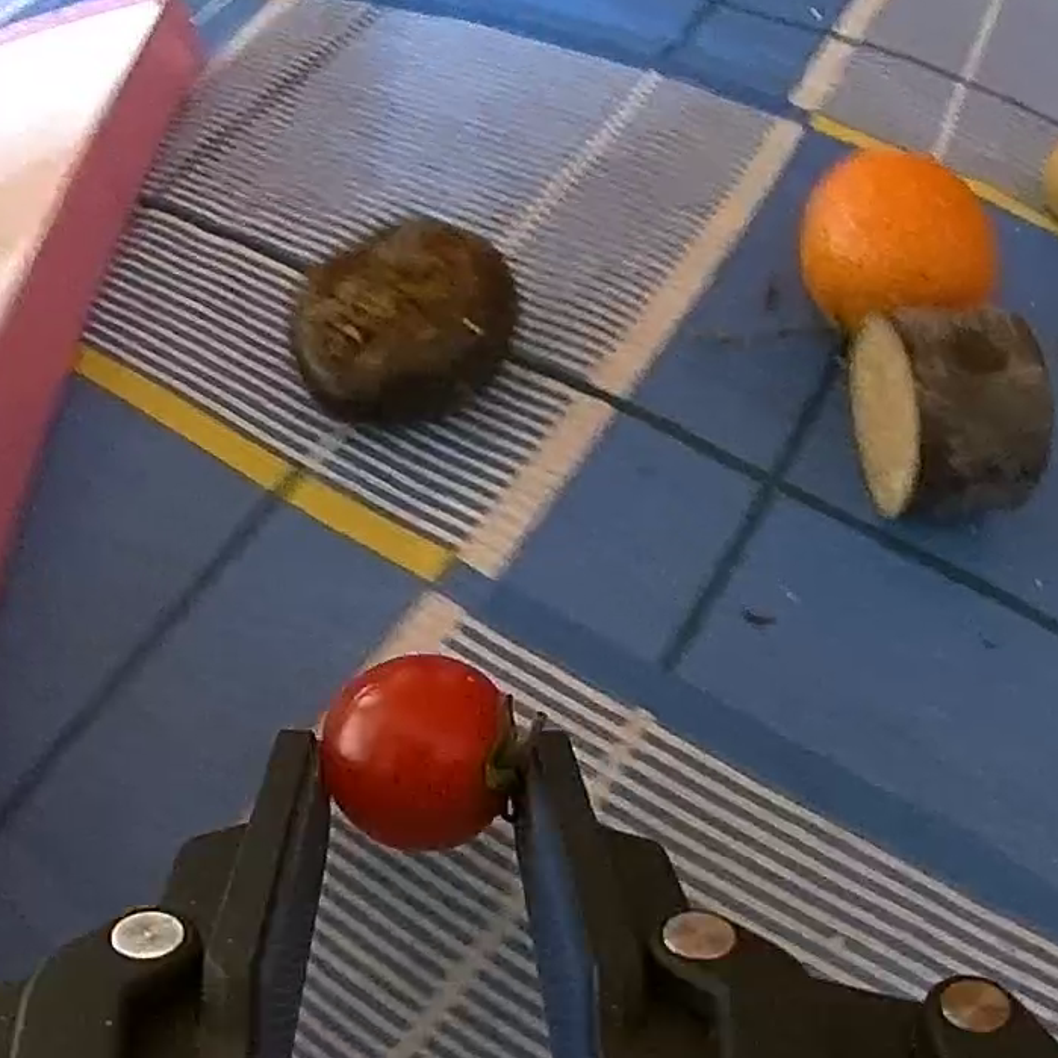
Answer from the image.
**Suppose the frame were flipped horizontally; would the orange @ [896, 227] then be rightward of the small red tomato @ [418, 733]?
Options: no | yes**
no

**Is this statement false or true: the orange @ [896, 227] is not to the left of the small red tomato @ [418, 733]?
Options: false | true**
true

